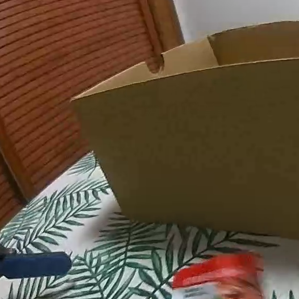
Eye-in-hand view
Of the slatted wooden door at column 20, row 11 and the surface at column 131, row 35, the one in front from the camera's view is the slatted wooden door at column 20, row 11.
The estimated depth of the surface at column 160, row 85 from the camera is 194 millimetres.
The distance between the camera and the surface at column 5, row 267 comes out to 212 millimetres.
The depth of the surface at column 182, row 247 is 235 millimetres.
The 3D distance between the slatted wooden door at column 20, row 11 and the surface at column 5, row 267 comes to 824 millimetres.
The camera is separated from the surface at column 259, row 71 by 151 millimetres.
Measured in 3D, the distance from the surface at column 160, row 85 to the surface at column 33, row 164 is 748 millimetres.
